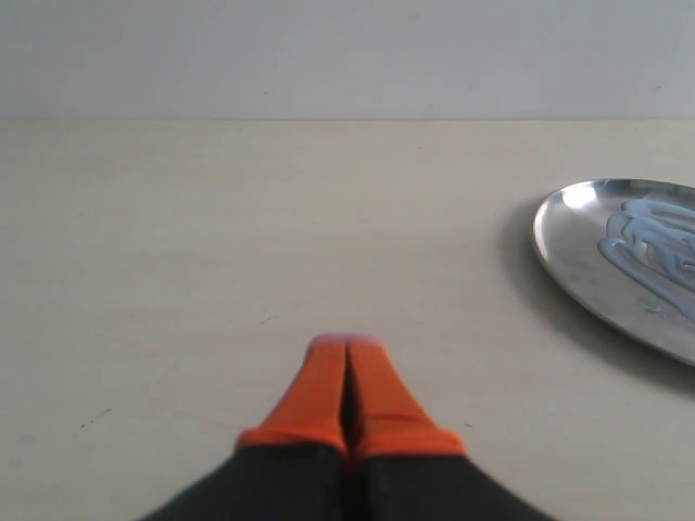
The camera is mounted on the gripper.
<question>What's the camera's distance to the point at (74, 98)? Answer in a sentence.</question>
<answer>The point at (74, 98) lies at roughly 61.9 centimetres from the camera.</answer>
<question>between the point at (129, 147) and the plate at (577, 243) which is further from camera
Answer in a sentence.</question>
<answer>From the camera's viewpoint, the farther of the point at (129, 147) and the plate at (577, 243) is the point at (129, 147).</answer>
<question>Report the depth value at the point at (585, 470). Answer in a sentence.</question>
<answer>The estimated depth of the point at (585, 470) from the camera is 28.8 centimetres.</answer>
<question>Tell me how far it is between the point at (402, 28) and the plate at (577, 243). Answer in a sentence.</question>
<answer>As the crow flies, the point at (402, 28) to the plate at (577, 243) is 31.3 centimetres.</answer>
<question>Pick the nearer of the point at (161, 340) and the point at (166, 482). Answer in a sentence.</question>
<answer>Comparing the point at (161, 340) and the point at (166, 482), the smaller distance from the camera belongs to the point at (166, 482).</answer>
